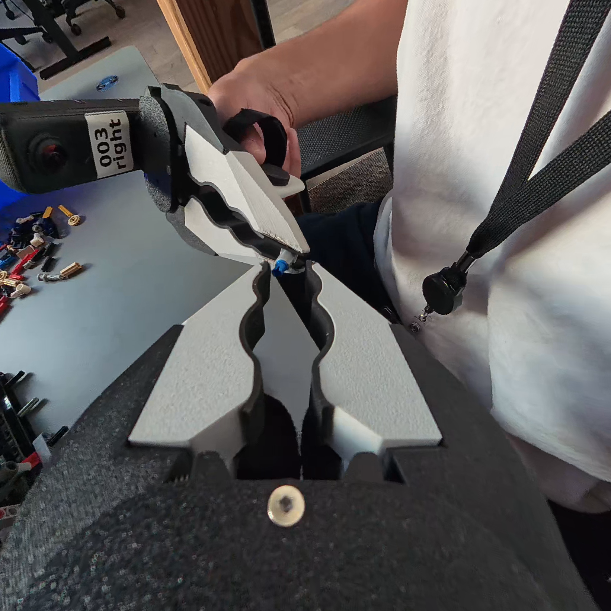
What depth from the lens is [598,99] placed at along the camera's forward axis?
0.404ft

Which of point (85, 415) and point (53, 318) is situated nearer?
point (85, 415)

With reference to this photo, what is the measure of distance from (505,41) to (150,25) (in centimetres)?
295.0

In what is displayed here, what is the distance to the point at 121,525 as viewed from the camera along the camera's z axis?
4.7 centimetres

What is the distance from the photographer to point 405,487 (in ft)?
0.178

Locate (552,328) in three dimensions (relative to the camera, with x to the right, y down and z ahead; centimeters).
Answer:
(13.3, 1.2, 16.9)

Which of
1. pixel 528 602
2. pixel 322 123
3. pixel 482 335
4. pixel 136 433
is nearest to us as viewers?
pixel 528 602

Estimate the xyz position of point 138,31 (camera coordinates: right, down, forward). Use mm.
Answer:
(-1203, -1976, 2045)

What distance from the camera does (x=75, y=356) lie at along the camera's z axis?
240mm

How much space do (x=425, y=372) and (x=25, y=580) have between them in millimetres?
86

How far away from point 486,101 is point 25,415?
37.5 centimetres

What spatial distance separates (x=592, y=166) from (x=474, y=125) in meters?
0.072

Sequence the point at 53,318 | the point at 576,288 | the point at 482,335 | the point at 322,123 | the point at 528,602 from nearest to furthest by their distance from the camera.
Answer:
the point at 528,602 < the point at 576,288 < the point at 482,335 < the point at 53,318 < the point at 322,123

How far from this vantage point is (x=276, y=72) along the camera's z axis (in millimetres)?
236

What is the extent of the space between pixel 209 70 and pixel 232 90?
58.3 cm

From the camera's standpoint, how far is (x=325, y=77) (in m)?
0.259

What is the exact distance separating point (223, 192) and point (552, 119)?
5.96 inches

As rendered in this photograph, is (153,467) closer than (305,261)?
Yes

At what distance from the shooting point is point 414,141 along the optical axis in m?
0.209

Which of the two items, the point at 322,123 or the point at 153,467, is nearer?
the point at 153,467

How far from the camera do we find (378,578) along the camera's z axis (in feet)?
0.144

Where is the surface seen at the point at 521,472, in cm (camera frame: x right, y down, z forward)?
(4.2, 3.2, 6.1)

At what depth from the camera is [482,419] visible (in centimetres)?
7.1
